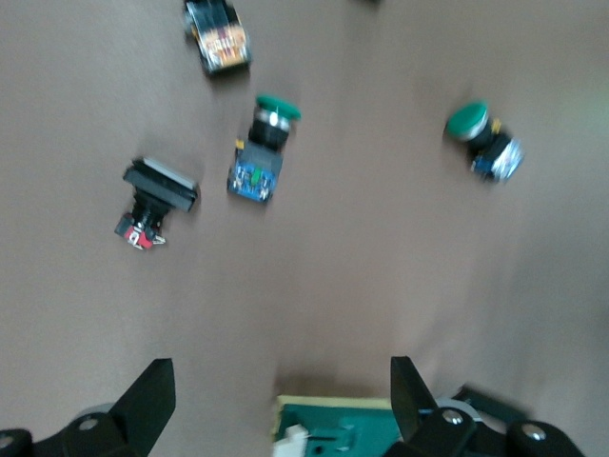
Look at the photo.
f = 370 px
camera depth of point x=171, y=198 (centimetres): 26.0
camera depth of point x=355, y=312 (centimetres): 35.4
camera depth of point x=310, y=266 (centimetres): 33.3
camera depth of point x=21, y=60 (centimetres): 24.8
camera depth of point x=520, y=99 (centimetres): 37.4
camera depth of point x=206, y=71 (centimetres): 28.3
